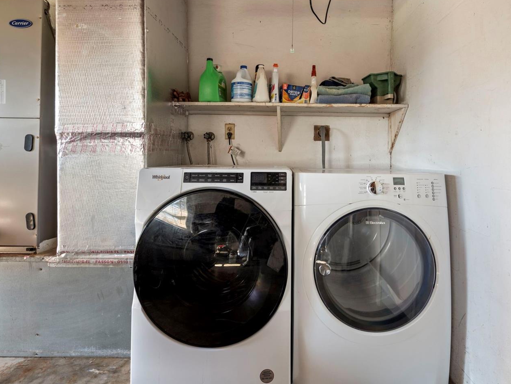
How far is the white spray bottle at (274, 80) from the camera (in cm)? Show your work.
Edge pixels: (274, 63), (274, 103)
Physical span ≈ 25.3 cm
Span in pixels = 103 - 63 = 40 px
Focal length ≈ 250 px
Depth = focal length * physical span / span in pixels = 250 * 25.3 / 40 = 158.1 cm
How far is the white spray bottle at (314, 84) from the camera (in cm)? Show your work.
Edge pixels: (315, 64), (313, 103)
Physical span ≈ 24.7 cm
Span in pixels = sqrt((315 - 313)^2 + (103 - 64)^2) = 39 px
Depth = focal length * physical span / span in pixels = 250 * 24.7 / 39 = 158.3 cm
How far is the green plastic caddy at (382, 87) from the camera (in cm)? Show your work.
Edge pixels: (361, 79), (401, 79)
Physical span ≈ 25.5 cm
Span in pixels = 401 - 361 = 40 px
Depth = focal length * physical span / span in pixels = 250 * 25.5 / 40 = 159.4 cm
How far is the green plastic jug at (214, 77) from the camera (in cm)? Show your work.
Edge pixels: (210, 57), (210, 102)
Physical span ≈ 27.8 cm
Span in pixels = 102 - 57 = 45 px
Depth = focal length * physical span / span in pixels = 250 * 27.8 / 45 = 154.4 cm
